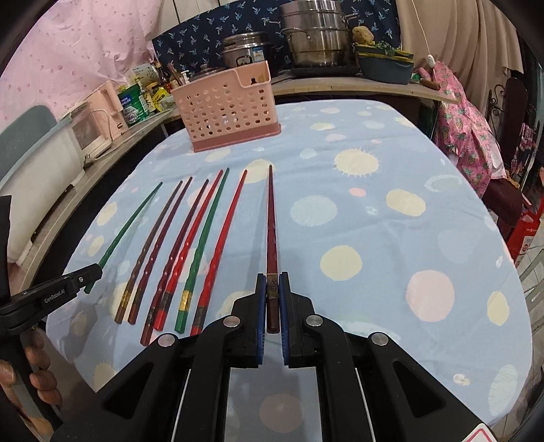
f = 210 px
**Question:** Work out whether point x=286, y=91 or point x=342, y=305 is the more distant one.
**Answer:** point x=286, y=91

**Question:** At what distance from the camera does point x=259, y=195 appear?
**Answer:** 25.3 centimeters

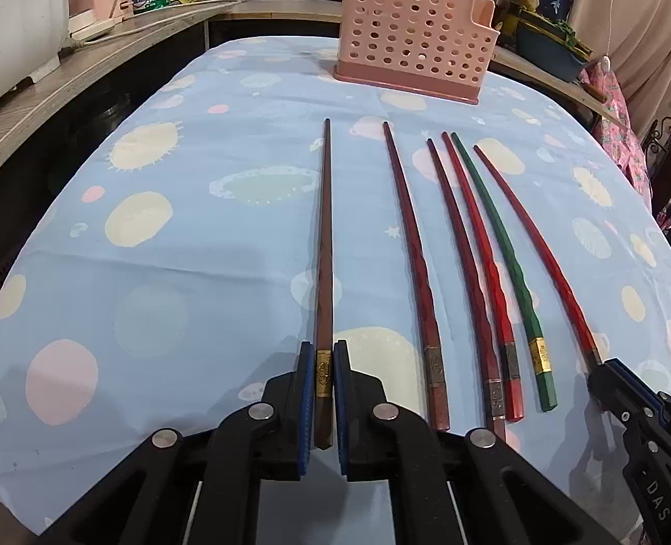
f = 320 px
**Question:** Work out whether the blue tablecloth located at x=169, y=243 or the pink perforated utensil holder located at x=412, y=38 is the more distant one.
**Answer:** the pink perforated utensil holder

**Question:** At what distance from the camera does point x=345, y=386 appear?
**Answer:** 9.1 centimeters

